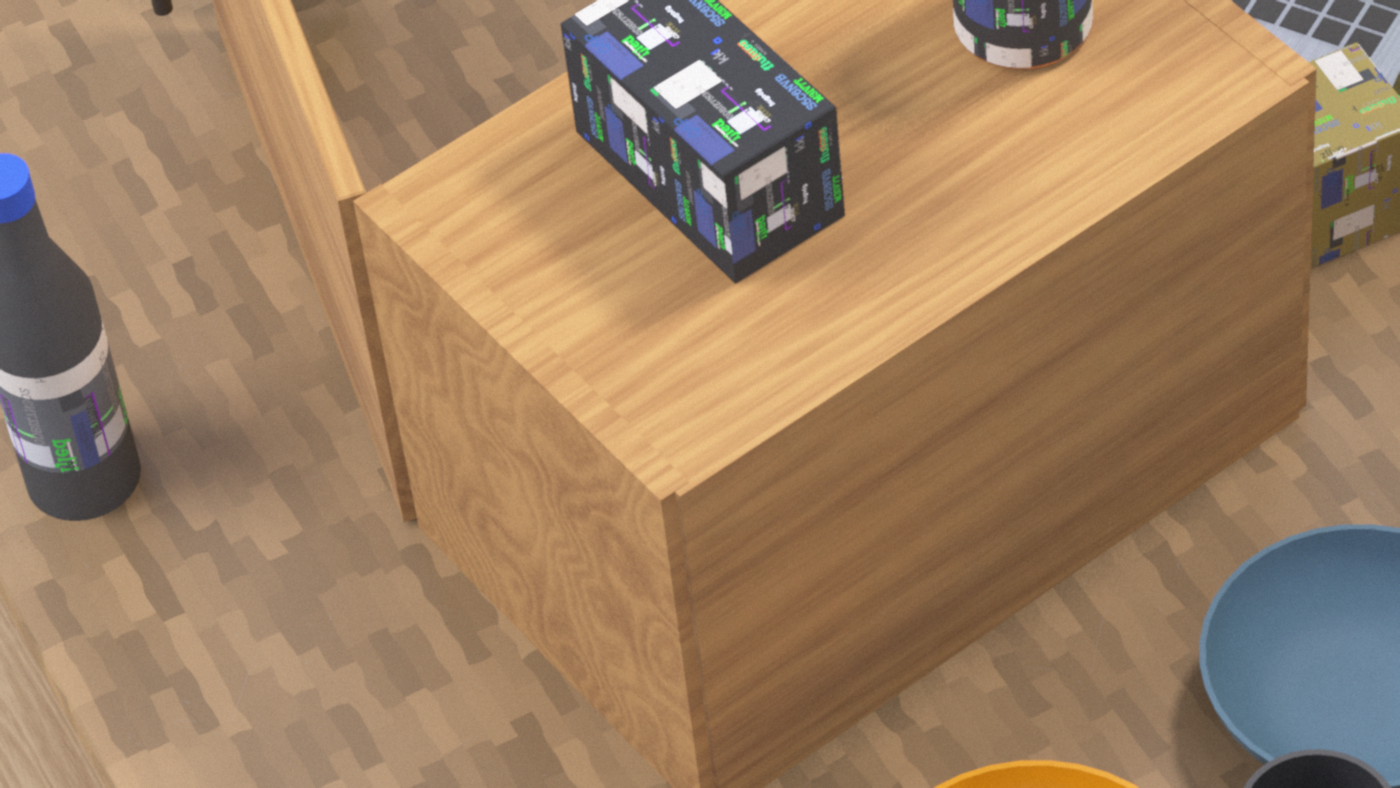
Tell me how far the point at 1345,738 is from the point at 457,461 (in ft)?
1.473

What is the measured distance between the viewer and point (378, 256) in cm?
224.7

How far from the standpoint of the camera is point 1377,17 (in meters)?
2.582

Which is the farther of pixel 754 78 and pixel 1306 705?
pixel 1306 705

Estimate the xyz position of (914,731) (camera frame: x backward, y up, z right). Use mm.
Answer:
(-2322, -164, 104)

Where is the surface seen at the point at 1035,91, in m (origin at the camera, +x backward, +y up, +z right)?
(-2.245, 0.142, 0.158)

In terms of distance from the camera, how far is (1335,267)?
8.166 ft

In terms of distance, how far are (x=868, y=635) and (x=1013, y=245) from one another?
218 mm

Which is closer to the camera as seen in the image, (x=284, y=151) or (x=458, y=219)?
(x=458, y=219)

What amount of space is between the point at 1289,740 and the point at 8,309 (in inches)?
25.86

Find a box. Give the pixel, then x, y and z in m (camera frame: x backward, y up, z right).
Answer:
[706,126], at (-2.145, 0.120, 0.003)

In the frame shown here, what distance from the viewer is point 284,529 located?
2.433 metres

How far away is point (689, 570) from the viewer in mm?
2149

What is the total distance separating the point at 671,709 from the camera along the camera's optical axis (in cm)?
225.0

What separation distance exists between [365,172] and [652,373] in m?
0.474

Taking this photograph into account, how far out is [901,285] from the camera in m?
2.175

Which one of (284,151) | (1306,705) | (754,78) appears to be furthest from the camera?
(284,151)

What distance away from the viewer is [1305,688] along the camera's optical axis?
231.5cm
